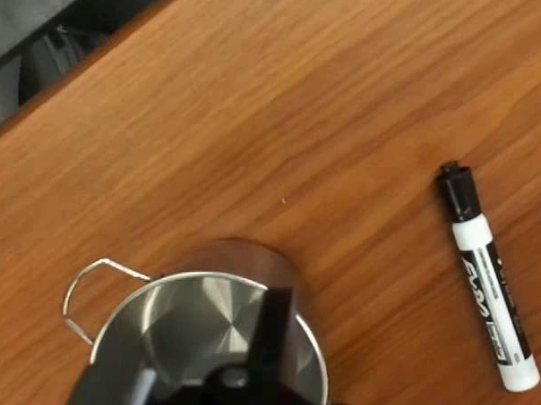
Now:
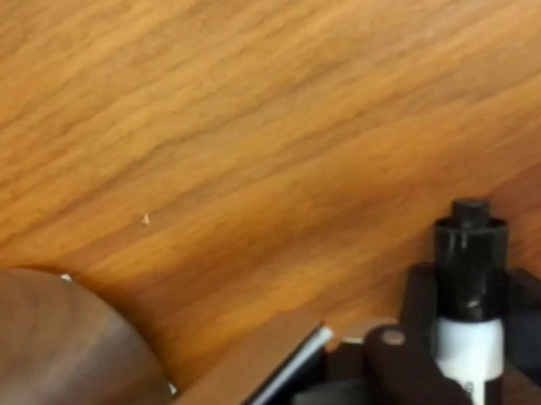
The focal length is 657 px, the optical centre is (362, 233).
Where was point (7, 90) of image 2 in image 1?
[196, 142]
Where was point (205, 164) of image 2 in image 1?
[313, 165]
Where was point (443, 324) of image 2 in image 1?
[454, 226]
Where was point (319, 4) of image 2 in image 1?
[365, 73]
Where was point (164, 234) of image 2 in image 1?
[294, 208]
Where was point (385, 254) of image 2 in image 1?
[416, 197]
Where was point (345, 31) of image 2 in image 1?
[380, 85]
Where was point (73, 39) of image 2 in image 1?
[233, 109]
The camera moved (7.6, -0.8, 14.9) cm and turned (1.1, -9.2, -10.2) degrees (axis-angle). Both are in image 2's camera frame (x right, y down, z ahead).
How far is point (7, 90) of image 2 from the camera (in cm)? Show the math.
Match in image 1: (196, 142)
Lens distortion: small
With the camera's turn undone = (196, 142) rotated by (-1.1, 9.2, 10.2) degrees = (321, 139)
Shift in x = 321 - 7 = 314 px
Pixels from centre = 321 - 362 = -41 px
Depth = (focal length * move right - pixels from centre * move ahead) / shift = (657 * 7.6 - (-41) * 14.9) / 314 = (4993.2 - (-610.9)) / 314 = 5604.1 / 314 = 17.8 cm
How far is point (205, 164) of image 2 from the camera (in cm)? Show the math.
Match in image 1: (313, 165)
Lens distortion: small
With the camera's turn undone = (313, 165) rotated by (-1.1, 9.2, 10.2) degrees = (430, 179)
Shift in x = 430 - 205 = 225 px
Pixels from centre = 430 - 362 = 68 px
Depth = (focal length * move right - pixels from centre * move ahead) / shift = (657 * 7.6 - 68 * 14.9) / 225 = (4993.2 - 1013.2) / 225 = 3980 / 225 = 17.7 cm
